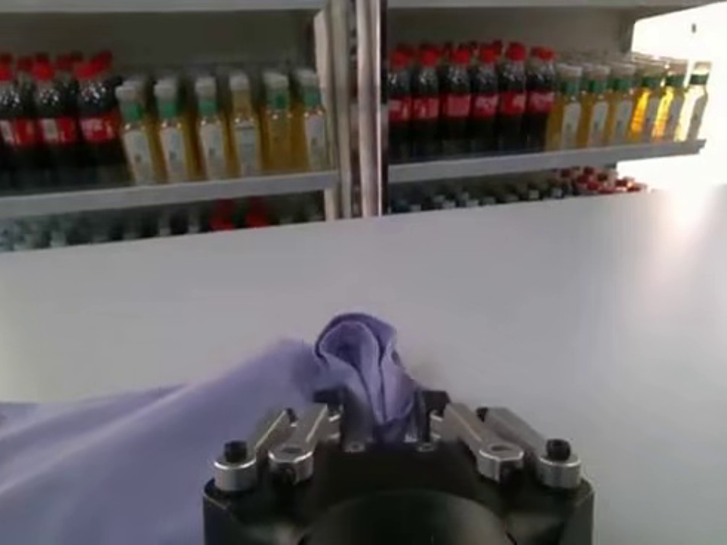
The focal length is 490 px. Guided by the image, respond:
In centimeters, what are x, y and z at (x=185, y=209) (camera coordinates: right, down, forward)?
(-45.2, -15.9, 123.1)

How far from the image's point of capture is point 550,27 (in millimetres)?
1430

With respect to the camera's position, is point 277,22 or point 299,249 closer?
point 299,249

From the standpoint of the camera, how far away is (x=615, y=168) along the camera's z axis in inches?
62.72

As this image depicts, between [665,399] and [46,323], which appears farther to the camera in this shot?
[46,323]

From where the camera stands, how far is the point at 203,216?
3.980 ft

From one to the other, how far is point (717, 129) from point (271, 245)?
136.0 cm

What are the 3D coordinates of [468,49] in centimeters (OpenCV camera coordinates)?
(24.8, -52.6, 116.6)

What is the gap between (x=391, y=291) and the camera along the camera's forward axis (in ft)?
1.355

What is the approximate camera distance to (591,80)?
3.826 feet

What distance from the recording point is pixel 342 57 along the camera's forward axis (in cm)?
94.4

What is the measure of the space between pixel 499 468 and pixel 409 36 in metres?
1.358

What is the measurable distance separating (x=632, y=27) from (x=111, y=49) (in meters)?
1.466

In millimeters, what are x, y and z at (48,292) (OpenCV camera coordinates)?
(-271, 17, 410)

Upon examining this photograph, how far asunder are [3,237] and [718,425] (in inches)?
54.52

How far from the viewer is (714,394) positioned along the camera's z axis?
0.967 feet

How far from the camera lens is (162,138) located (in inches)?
38.25

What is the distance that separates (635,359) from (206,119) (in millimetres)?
901

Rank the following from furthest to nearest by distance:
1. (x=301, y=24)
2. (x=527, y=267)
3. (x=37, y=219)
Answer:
(x=301, y=24)
(x=37, y=219)
(x=527, y=267)

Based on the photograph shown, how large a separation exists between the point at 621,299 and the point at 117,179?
944mm

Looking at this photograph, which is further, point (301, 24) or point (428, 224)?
point (301, 24)

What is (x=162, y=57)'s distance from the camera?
120.5cm

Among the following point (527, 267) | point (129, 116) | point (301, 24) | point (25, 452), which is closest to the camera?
point (25, 452)
